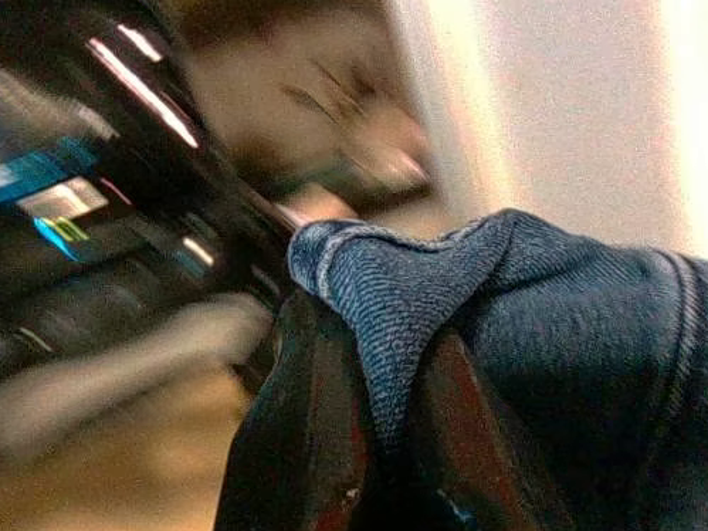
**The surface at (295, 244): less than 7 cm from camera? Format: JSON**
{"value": false}

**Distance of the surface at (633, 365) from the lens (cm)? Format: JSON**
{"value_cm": 9.8}

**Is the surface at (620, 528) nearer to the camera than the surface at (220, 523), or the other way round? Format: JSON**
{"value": "surface at (220, 523)"}

